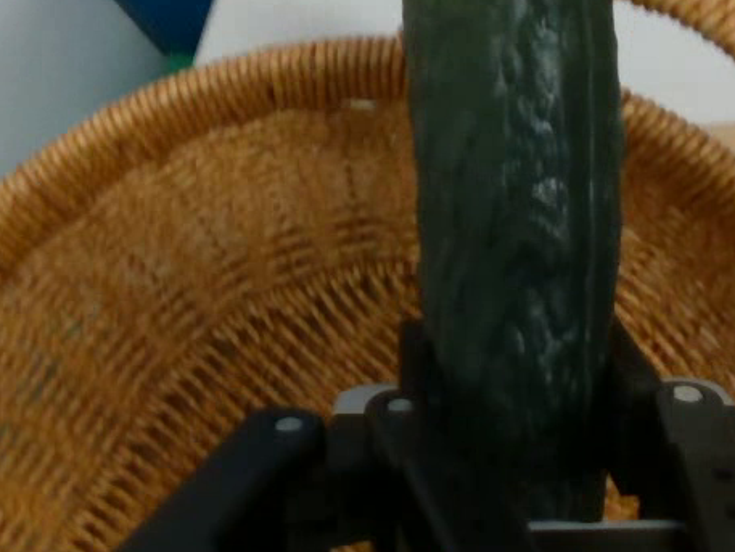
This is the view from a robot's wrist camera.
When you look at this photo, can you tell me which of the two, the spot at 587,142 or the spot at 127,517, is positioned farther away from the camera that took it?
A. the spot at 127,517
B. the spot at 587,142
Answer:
A
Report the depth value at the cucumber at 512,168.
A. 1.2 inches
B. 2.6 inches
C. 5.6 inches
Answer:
C
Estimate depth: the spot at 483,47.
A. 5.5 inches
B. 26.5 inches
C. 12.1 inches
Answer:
A
